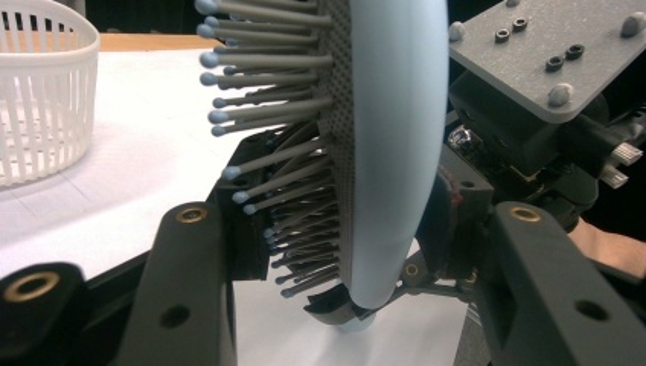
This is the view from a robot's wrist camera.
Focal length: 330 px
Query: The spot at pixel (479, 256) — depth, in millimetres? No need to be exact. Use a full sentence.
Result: From the look of it, the spot at pixel (479, 256) is 84 mm from the camera.
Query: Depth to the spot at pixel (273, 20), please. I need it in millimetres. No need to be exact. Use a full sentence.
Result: Relative to the camera, the spot at pixel (273, 20) sits at a depth of 72 mm.
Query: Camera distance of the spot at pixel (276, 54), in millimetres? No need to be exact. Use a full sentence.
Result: From the look of it, the spot at pixel (276, 54) is 79 mm from the camera.
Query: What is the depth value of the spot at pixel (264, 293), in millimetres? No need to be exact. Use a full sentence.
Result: Seen from the camera, the spot at pixel (264, 293) lies at a depth of 232 mm.
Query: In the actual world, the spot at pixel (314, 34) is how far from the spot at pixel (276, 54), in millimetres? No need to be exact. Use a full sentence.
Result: The straight-line distance between the spot at pixel (314, 34) and the spot at pixel (276, 54) is 11 mm.
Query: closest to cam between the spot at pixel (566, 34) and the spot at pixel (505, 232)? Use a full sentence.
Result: Weighing the spot at pixel (566, 34) against the spot at pixel (505, 232) for camera distance, the nearer is the spot at pixel (505, 232).
